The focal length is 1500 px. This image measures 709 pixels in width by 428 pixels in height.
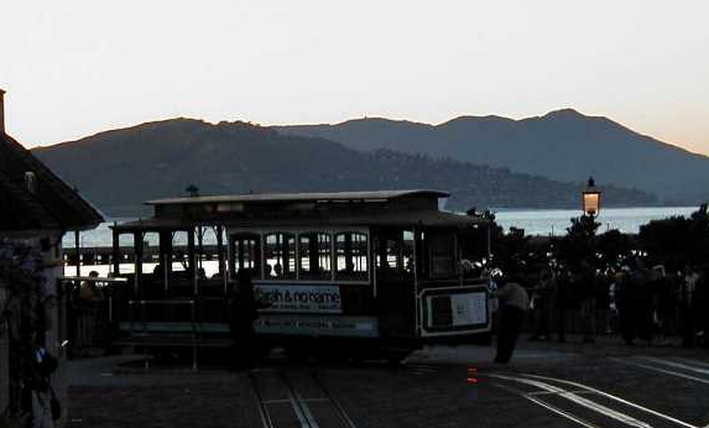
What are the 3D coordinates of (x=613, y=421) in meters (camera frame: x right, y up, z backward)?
(3.02, -2.42, -17.48)

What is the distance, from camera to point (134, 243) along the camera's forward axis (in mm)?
27943

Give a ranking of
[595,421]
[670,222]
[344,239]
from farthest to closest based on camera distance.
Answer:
[670,222], [344,239], [595,421]

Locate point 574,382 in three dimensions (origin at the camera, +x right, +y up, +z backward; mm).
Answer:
(3233, -2480, -21988)

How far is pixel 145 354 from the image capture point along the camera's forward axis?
28.0 m

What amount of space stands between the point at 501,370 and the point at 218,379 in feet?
15.2

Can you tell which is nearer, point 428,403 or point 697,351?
point 428,403

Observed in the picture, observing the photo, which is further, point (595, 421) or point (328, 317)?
point (328, 317)

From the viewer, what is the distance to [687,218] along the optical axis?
63.6m

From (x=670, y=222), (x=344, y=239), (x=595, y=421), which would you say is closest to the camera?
(x=595, y=421)

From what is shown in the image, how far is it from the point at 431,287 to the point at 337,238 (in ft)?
6.16

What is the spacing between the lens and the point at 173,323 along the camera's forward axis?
27449 millimetres

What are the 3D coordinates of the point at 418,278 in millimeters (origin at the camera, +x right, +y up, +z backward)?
(1083, -1094, -25274)

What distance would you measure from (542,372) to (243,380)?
15.7ft

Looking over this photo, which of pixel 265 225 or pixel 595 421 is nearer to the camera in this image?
pixel 595 421

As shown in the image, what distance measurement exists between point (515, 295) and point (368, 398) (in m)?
5.51

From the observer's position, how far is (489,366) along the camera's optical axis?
25.5 metres

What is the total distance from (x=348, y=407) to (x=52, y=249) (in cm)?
456

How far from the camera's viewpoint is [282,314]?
26.4m

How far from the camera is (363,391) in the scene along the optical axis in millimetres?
21971

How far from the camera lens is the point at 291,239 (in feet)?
86.2

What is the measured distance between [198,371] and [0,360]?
1040 centimetres

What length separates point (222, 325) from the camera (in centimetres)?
2687
